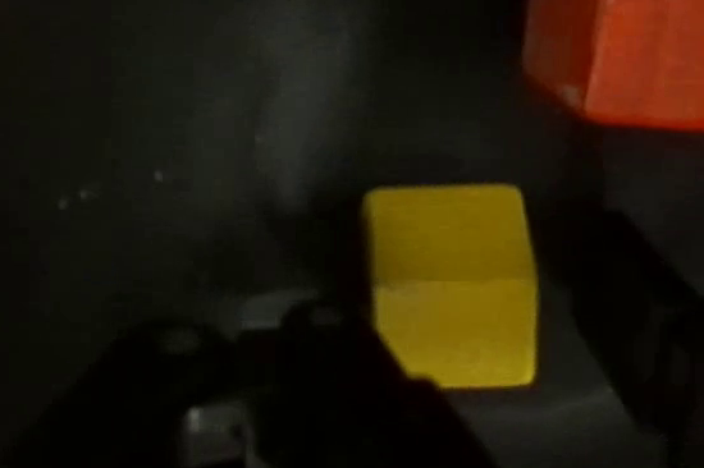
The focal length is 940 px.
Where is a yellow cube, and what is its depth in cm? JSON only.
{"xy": [452, 285], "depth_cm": 14.0}
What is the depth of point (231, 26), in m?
0.151
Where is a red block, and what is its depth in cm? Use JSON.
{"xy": [681, 17], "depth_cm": 12.0}
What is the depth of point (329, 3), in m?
0.155
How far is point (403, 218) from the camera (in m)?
0.151
